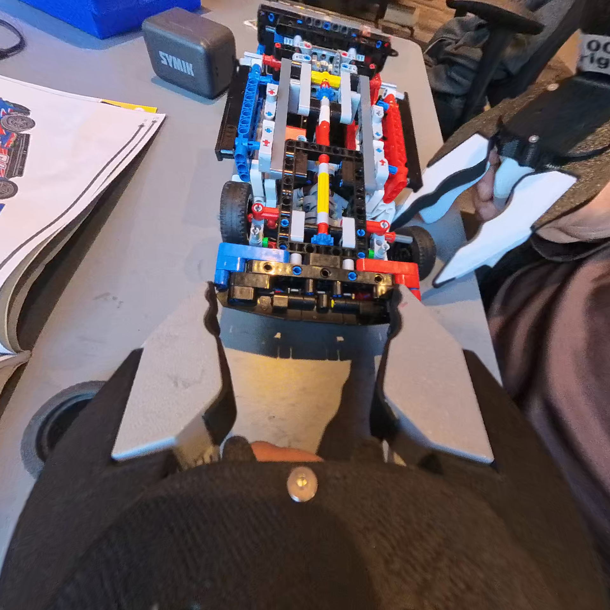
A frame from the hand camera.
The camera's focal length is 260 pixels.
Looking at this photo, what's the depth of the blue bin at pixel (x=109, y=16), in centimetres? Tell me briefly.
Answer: Along the camera's viewing axis, the blue bin at pixel (x=109, y=16) is 29.2 centimetres out.
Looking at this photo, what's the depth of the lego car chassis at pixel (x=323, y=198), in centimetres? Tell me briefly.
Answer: Along the camera's viewing axis, the lego car chassis at pixel (x=323, y=198) is 15.5 centimetres out.
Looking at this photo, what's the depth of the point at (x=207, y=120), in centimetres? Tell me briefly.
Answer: Along the camera's viewing axis, the point at (x=207, y=120) is 26.9 centimetres out.
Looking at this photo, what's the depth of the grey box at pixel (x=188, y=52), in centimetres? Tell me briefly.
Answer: Along the camera's viewing axis, the grey box at pixel (x=188, y=52) is 25.3 centimetres out.
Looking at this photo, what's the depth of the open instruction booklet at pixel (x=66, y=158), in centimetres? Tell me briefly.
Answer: Along the camera's viewing axis, the open instruction booklet at pixel (x=66, y=158) is 20.4 centimetres out.
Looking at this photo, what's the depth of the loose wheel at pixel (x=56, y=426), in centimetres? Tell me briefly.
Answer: Along the camera's viewing axis, the loose wheel at pixel (x=56, y=426) is 11.9 centimetres out.
